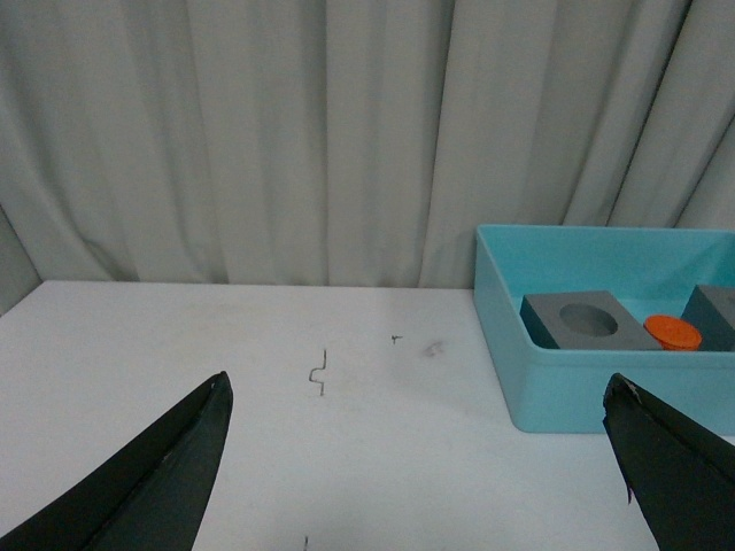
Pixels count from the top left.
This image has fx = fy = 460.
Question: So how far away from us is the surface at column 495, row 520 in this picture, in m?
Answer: 0.341 m.

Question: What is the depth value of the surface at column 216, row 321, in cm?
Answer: 54.5 cm.

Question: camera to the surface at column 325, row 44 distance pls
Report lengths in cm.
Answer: 43.9 cm.

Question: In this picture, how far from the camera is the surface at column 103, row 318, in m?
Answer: 0.549 m.

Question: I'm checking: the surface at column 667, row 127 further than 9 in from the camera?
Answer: Yep.

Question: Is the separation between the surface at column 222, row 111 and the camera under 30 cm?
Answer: Nope.

